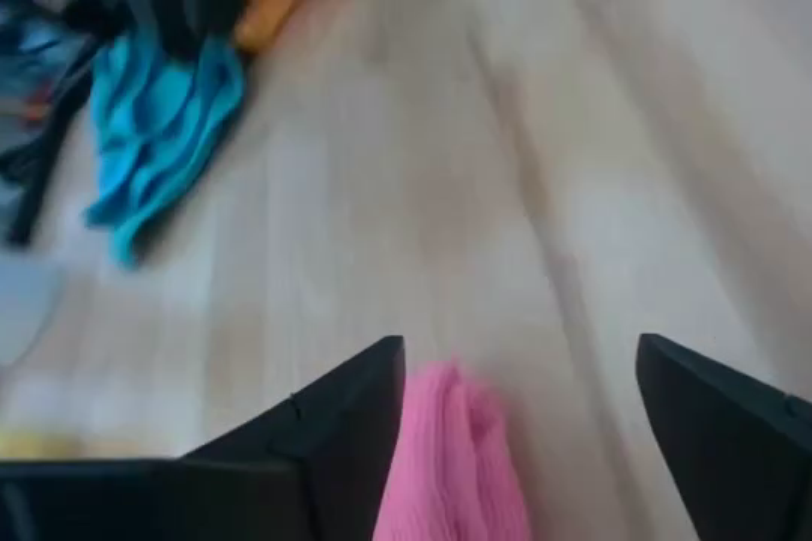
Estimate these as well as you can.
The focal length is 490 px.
How far in the gripper's pointing direction does the pink towel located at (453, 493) lie beyond the fingertips? Answer in a sentence.

Projected onto the approach axis, the distance from the fingertips to the pink towel comes to 1 centimetre.

The gripper tips — how far from the blue cloth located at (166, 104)? Answer in a sentence.

Measured from the fingertips, the blue cloth is 37 centimetres away.

Report the horizontal and vertical correction that brings the gripper in line with the pink towel. Answer in a sentence.

Centering the claw on the pink towel means moving it 2 centimetres to the left and 5 centimetres down.

